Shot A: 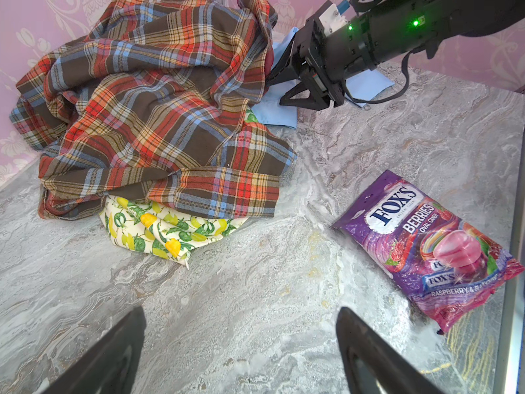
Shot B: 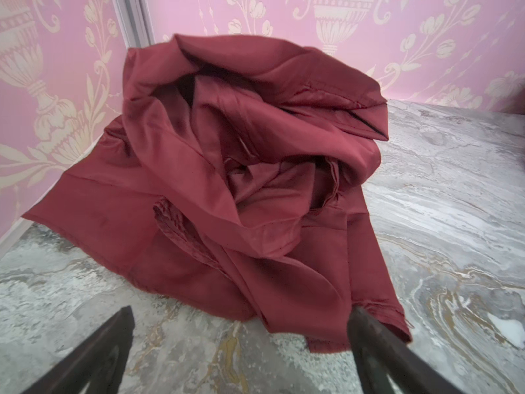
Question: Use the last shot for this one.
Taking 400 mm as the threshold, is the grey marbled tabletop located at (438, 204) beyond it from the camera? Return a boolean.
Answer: false

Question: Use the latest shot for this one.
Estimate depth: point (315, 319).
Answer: 129 mm

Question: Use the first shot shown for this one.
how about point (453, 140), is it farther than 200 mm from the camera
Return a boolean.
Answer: true

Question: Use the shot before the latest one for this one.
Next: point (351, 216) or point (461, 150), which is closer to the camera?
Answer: point (351, 216)

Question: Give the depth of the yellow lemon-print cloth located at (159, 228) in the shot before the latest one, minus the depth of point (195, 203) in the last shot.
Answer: 158 mm

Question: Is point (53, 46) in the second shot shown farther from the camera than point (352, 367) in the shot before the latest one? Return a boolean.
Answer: true

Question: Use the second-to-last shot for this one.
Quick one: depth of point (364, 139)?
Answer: 388 mm

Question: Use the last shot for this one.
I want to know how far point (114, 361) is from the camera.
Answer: 77 mm

